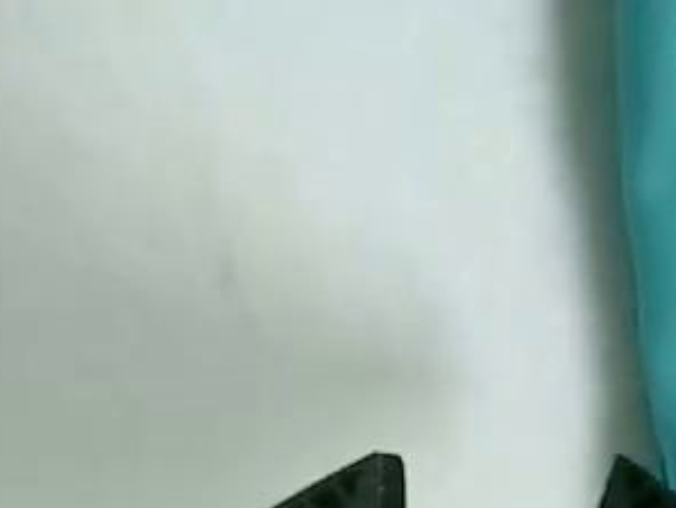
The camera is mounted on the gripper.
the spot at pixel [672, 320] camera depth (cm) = 14
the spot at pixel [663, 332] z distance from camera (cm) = 14
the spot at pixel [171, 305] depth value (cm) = 15
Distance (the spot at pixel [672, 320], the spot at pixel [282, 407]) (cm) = 6
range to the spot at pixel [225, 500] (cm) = 15
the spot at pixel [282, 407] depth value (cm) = 15
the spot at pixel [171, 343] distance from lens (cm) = 15
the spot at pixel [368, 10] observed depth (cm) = 15
